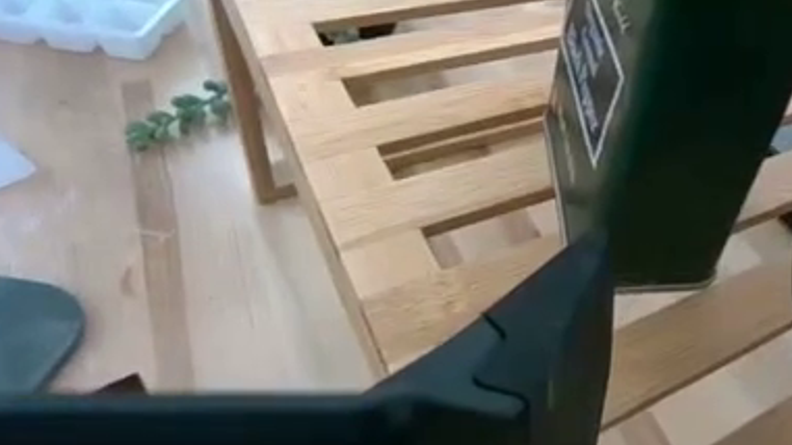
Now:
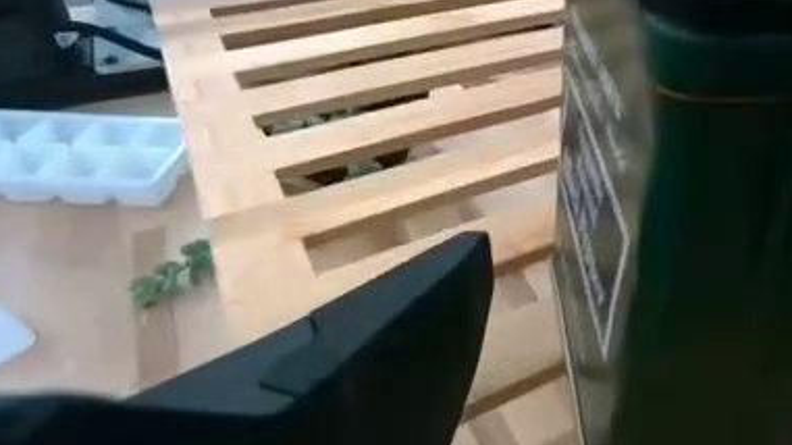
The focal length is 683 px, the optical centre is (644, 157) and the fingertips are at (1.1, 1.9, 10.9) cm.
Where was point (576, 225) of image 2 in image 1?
[576, 78]
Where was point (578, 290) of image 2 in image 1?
[573, 127]
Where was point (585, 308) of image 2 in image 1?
[577, 140]
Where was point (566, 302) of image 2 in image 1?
[557, 143]
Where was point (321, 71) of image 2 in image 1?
out of view
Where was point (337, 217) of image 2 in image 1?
[369, 66]
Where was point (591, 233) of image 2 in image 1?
[590, 82]
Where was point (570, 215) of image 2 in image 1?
[571, 72]
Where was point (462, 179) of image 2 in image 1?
[468, 48]
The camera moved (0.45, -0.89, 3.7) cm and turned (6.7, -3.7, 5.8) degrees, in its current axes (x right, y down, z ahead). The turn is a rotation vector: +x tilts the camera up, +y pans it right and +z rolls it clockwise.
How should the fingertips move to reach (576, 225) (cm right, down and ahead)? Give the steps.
In image 1: (576, 78)
Lens distortion: small
Without the rotation = (576, 78) rotated by (-6.7, 3.7, -5.8) degrees = (617, 163)
Disparity in y = 163 - 225 = -62 px
Pixels from centre = 163 - 157 = 6 px
Depth = (focal length * move down - pixels from centre * move ahead) / disparity = (683 * (-0.89) - 6 * 3.7) / (-62) = (-607.87 - 22.2) / (-62) = -630.07 / (-62) = 10.2 cm
Right of the camera = (x - centre x) * depth / focal length = (576 - 644) * 10.2 / 683 = -1.0 cm
Down from the camera = (y - centre y) * depth / focal length = (225 - 157) * 10.2 / 683 = 1.0 cm
From the fingertips = (right, down, depth) - fingertips = (-1.0, 1.0, 10.2) - (1.1, 1.9, 10.9) = (-2.1, -0.9, -0.7) cm
Would the fingertips close on that exact spot? maybe
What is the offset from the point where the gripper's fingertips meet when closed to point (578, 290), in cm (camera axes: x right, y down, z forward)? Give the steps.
In image 1: (573, 127)
Lens distortion: small
Without the rotation = (573, 127) rotated by (-6.7, 3.7, -5.8) degrees = (619, 212)
Disparity in y = 212 - 290 = -78 px
Pixels from centre = 212 - 157 = 55 px
Depth = (focal length * move down - pixels from centre * move ahead) / disparity = (683 * (-0.89) - 55 * 3.7) / (-78) = (-607.87 - 203.5) / (-78) = -811.37 / (-78) = 10.4 cm
Right of the camera = (x - centre x) * depth / focal length = (578 - 644) * 10.4 / 683 = -1.0 cm
Down from the camera = (y - centre y) * depth / focal length = (290 - 157) * 10.4 / 683 = 2.0 cm
From the fingertips = (right, down, depth) - fingertips = (-1.0, 2.0, 10.4) - (1.1, 1.9, 10.9) = (-2.1, 0.1, -0.5) cm
Would the fingertips close on that exact spot? maybe
